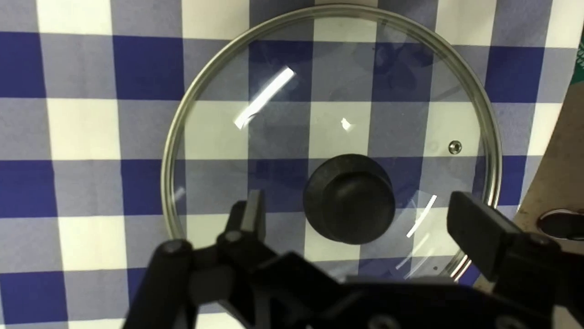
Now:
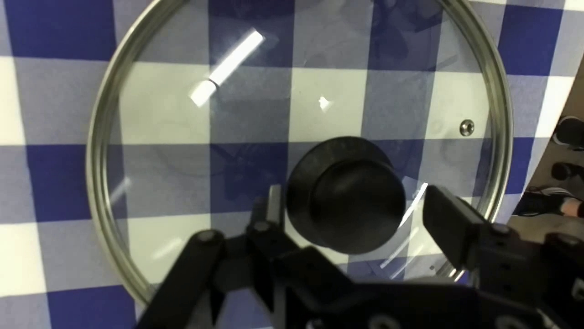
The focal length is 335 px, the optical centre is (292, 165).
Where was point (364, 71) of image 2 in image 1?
[368, 103]
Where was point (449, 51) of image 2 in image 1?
[441, 85]
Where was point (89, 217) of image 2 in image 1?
[161, 213]
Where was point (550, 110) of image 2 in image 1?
[541, 132]
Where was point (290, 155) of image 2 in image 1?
[310, 168]
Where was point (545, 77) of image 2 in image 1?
[533, 104]
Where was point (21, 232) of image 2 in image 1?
[113, 222]
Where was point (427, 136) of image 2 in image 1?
[425, 154]
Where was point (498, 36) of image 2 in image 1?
[485, 72]
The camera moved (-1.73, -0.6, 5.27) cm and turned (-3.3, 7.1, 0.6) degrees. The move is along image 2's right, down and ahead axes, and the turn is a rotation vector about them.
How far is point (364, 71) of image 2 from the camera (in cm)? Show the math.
Same point in image 1: (368, 103)
Lens distortion: small
Without the rotation = (368, 103) rotated by (3.3, -7.1, -0.6) degrees = (325, 84)
Disparity in x = 325 - 364 = -39 px
Pixels from centre = 325 - 292 = 33 px
Depth = (focal length * move right - pixels from centre * move ahead) / disparity = (335 * (-1.73) - 33 * 5.27) / (-39) = (-579.55 - 173.91) / (-39) = -753.46 / (-39) = 19.3 cm
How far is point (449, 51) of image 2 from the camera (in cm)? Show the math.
Same point in image 1: (441, 85)
Lens distortion: small
Without the rotation = (441, 85) rotated by (3.3, -7.1, -0.6) degrees = (395, 67)
Disparity in x = 395 - 449 = -54 px
Pixels from centre = 395 - 292 = 103 px
Depth = (focal length * move right - pixels from centre * move ahead) / disparity = (335 * (-1.73) - 103 * 5.27) / (-54) = (-579.55 - 542.81) / (-54) = -1122.36 / (-54) = 20.8 cm
